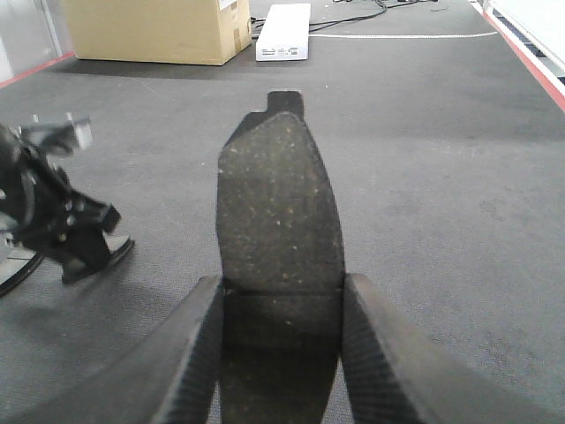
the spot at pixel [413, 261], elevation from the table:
0.0 cm.
